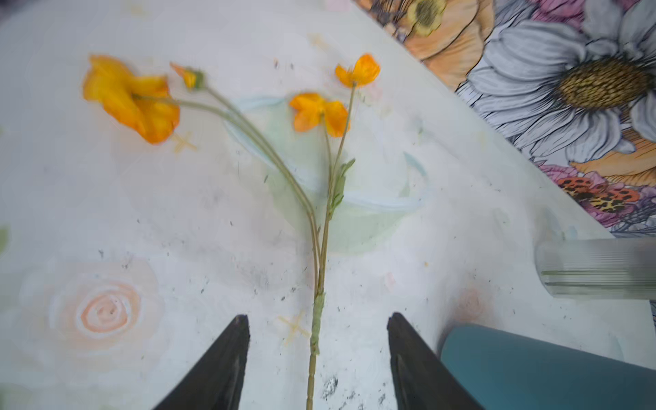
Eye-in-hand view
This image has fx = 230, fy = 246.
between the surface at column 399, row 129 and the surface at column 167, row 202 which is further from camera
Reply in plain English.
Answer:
Looks like the surface at column 399, row 129.
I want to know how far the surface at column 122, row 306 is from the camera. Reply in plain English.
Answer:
16.4 centimeters.
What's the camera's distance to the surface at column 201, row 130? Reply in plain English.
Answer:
Close to 21.9 centimeters.
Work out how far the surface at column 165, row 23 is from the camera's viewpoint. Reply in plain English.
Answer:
It's roughly 23.1 centimeters from the lens.
